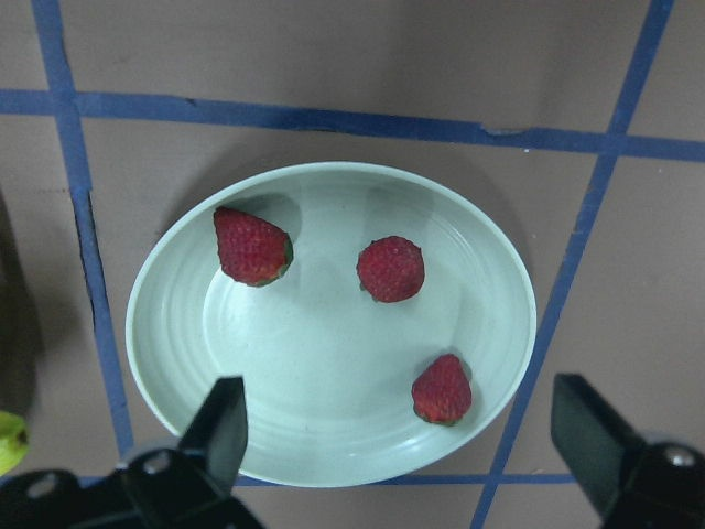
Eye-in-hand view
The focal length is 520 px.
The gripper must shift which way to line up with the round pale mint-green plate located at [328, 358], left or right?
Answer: left
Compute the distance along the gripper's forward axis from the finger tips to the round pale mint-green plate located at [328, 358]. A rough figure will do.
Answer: ~0.11 metres
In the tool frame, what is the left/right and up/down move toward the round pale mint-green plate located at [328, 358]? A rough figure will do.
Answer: 0.03 metres to the left and 0.04 metres down
